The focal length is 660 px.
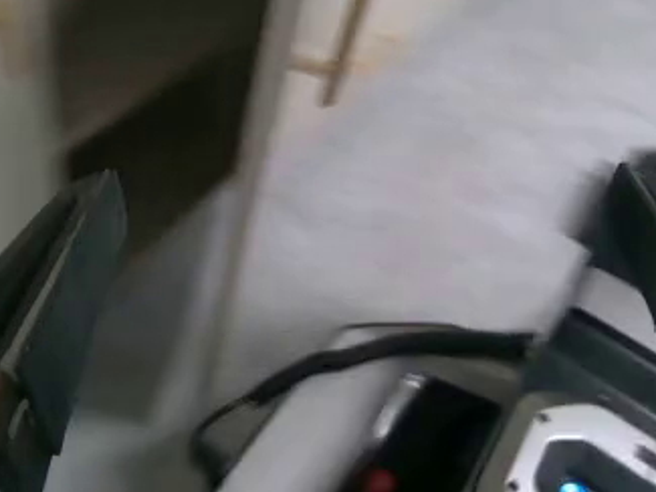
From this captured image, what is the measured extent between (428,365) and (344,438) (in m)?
0.13

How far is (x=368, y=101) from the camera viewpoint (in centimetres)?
125.4

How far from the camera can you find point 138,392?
82.0cm

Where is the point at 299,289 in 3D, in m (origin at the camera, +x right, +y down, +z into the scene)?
(-0.043, 0.064, 0.986)

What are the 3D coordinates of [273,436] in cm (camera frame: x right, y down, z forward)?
(-5.6, 19.2, 66.7)

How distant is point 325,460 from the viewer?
0.67 metres

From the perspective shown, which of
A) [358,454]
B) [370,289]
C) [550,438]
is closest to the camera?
[550,438]

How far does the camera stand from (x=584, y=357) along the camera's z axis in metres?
0.53

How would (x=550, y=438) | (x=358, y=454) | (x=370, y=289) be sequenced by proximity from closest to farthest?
(x=550, y=438) → (x=358, y=454) → (x=370, y=289)

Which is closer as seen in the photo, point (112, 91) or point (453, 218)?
point (112, 91)

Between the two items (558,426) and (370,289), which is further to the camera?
(370,289)

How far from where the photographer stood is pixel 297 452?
66.6 cm

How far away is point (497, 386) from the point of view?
2.488 feet

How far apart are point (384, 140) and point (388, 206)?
149mm

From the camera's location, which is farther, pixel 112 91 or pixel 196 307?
pixel 196 307

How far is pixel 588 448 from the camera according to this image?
1.579 feet

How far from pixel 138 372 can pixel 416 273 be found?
48.7cm

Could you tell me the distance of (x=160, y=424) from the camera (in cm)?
81.4

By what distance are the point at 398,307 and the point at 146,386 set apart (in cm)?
41.6

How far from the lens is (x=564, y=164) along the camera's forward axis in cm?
141.5

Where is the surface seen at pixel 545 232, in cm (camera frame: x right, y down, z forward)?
(42.4, -2.6, 128.4)

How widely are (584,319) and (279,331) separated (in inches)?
19.33

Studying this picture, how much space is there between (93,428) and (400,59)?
94.6 cm
